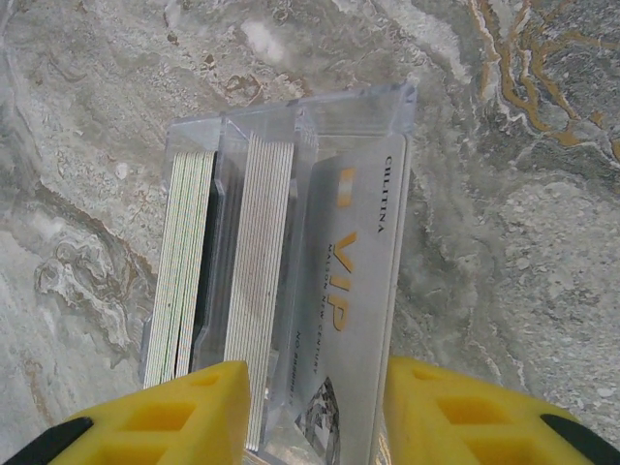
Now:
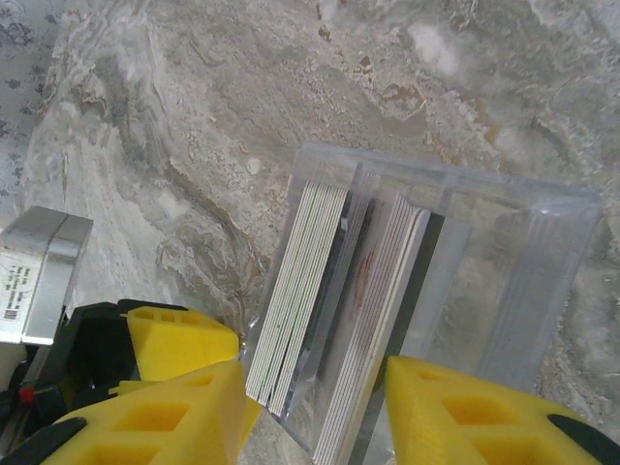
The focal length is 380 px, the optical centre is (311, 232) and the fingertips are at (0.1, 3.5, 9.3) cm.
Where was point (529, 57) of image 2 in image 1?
[335, 38]
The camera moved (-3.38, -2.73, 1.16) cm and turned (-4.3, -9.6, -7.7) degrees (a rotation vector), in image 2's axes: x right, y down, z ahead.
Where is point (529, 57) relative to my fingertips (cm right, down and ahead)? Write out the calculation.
Match in image 1: (335, 38)
Lens distortion: small
With the camera's turn undone = (335, 38) rotated by (4.3, 9.6, 7.7) degrees = (433, 3)
Shift in x = 433 − 529 = -96 px
Pixels from centre = 433 − 311 = 122 px
Depth = (focal length × move right − pixels from centre × move ahead) / shift = (380 × (-3.38) − 122 × 1.16) / (-96) = (-1284.4 − 141.52) / (-96) = -1425.92 / (-96) = 14.9 cm
Right of the camera = (x − centre x) × depth / focal length = (529 − 311) × 14.9 / 380 = 8.5 cm
Down from the camera = (y − centre y) × depth / focal length = (57 − 232) × 14.9 / 380 = -6.9 cm
Offset = (right, down, depth) − fingertips = (8.5, -6.9, 14.9) − (0.1, 3.5, 9.3) = (8.4, -10.4, 5.6) cm
Between the fingers? no
